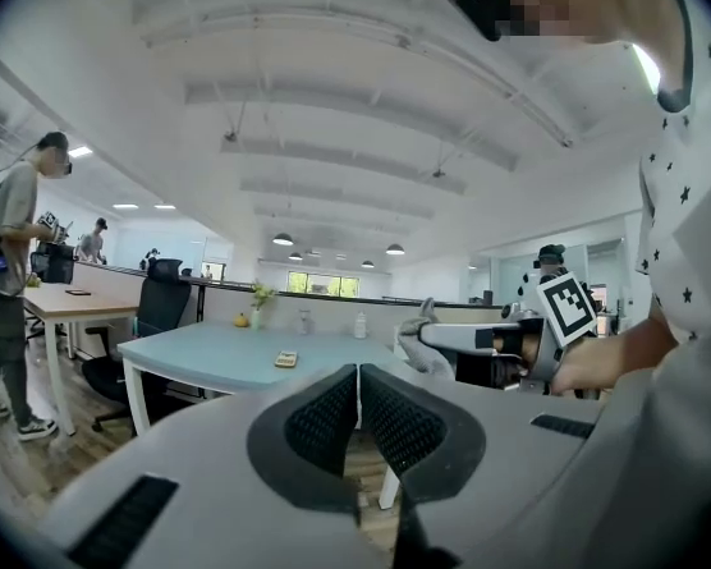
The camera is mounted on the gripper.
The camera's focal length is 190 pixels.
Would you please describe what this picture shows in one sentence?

A gripper with dark textured jaws is seen up close in a bright room with desks, office chairs and several people, one of them standing close by on the right.

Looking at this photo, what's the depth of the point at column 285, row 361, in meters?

Approx. 0.69 m.

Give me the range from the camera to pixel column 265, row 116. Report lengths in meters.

Approx. 2.09 m.

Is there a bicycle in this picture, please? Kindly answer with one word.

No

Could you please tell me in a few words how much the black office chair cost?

I can't tell from the photo.

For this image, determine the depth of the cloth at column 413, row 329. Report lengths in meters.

Approx. 0.21 m.

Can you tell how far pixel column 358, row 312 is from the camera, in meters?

Approx. 1.39 m.

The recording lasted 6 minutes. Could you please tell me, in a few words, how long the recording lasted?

6 minutes

